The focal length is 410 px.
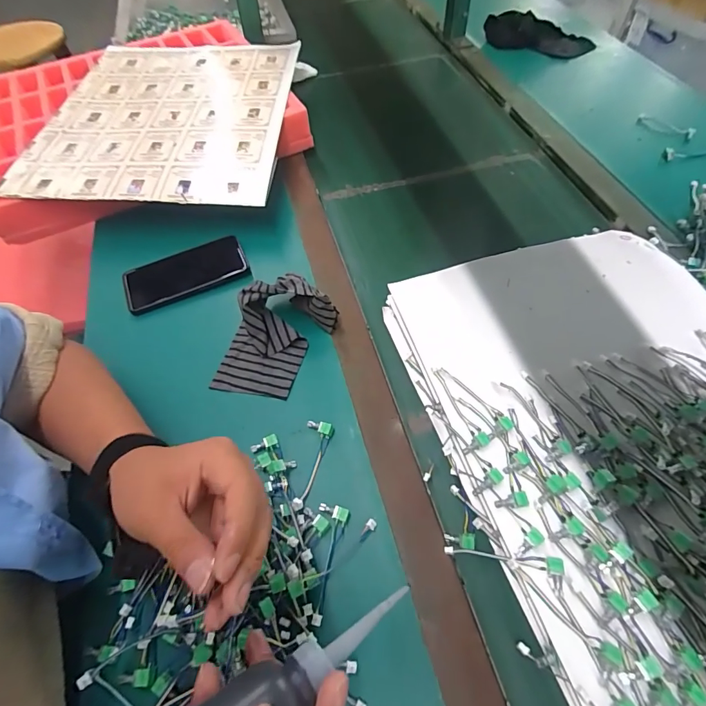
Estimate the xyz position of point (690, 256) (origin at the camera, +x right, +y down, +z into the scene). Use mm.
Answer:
(459, -132, 562)

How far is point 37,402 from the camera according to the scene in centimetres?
37.0

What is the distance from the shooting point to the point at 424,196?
686mm

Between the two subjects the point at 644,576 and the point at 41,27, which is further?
the point at 41,27

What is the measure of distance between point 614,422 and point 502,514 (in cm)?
14.4

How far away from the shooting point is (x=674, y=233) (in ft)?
1.935

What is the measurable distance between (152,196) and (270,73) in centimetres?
36.7

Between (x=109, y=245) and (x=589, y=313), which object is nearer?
(x=589, y=313)

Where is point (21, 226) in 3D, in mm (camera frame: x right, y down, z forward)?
(-487, -186, 607)

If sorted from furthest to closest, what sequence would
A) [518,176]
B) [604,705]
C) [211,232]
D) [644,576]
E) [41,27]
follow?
[41,27], [518,176], [211,232], [644,576], [604,705]

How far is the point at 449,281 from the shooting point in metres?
0.500

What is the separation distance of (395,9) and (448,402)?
1.257 meters

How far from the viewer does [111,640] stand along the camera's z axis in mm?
343

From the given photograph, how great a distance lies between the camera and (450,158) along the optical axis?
0.744 metres

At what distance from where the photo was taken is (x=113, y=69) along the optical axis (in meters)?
0.799

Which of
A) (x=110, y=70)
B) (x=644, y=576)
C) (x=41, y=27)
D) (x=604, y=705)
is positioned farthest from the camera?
(x=41, y=27)

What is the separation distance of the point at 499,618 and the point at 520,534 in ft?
0.238

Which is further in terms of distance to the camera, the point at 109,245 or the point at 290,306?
the point at 109,245

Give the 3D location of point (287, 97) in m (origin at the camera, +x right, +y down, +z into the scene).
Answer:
(-0.111, -0.433, 0.700)

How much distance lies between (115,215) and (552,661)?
2.474ft

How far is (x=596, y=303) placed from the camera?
476 mm

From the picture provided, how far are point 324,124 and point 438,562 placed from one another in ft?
2.706

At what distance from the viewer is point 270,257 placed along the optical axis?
606mm
